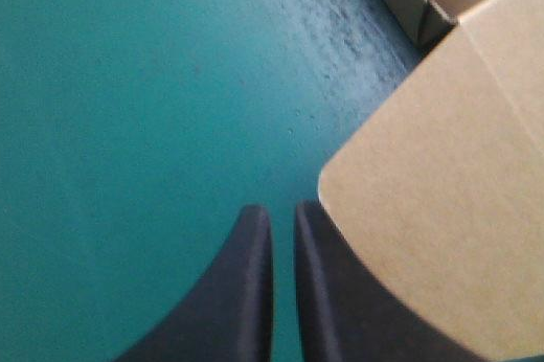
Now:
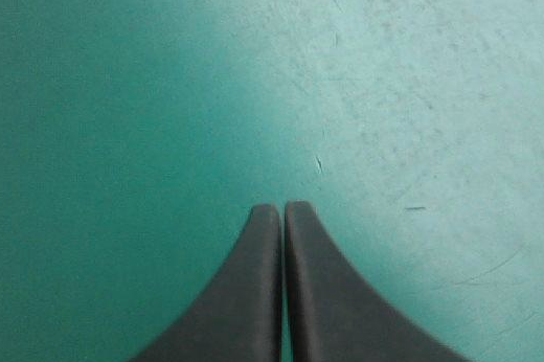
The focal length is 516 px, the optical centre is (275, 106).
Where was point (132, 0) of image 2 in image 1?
[214, 174]
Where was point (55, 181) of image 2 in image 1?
hidden
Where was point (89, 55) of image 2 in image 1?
[183, 228]
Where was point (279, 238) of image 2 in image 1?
on the gripper
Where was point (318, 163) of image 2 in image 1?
hidden
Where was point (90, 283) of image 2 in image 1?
out of view
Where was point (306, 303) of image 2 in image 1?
on the gripper
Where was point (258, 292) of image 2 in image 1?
on the gripper
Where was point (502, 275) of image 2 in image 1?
out of view
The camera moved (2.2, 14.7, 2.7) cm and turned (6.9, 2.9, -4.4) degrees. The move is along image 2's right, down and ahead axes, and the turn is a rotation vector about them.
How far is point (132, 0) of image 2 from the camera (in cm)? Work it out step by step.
In image 1: (214, 174)
Lens distortion: small
Without the rotation = (214, 174) rotated by (-6.9, -2.9, 4.4) degrees = (178, 233)
Disparity in y = 233 - 0 = 233 px
Pixels from centre = 233 - 106 = 127 px
Depth = (focal length × move down - pixels from centre × move ahead) / disparity = (516 × 14.7 - 127 × 2.7) / 233 = (7585.2 - 342.9) / 233 = 7242.3 / 233 = 31.1 cm
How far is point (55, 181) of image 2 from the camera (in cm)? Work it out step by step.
In image 1: hidden, so can't triangulate
Depth ≈ 28.7 cm
